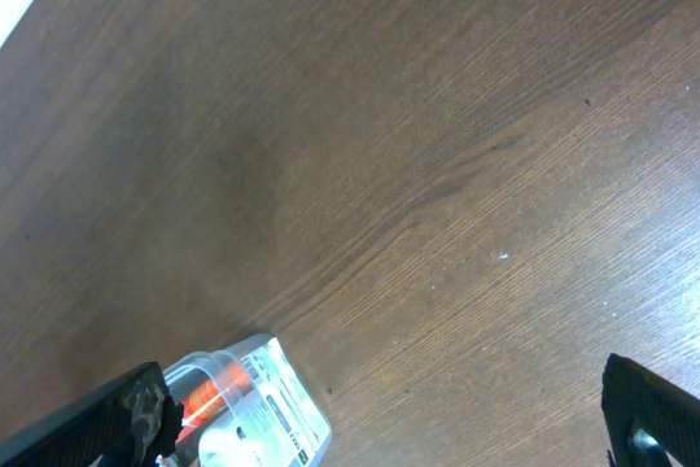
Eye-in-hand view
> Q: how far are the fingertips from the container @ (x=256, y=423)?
228 mm
